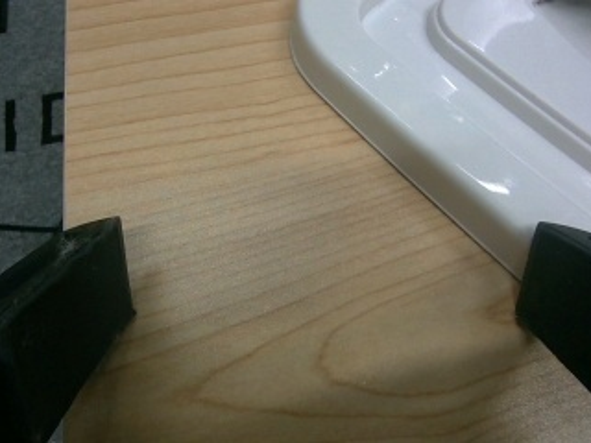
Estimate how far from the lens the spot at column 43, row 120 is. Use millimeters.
889 millimeters
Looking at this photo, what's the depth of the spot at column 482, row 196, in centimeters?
10.1 centimeters
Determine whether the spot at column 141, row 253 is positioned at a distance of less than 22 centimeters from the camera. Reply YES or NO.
YES
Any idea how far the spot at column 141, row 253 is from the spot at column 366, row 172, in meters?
0.066 meters
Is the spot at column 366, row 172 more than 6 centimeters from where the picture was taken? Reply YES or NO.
YES
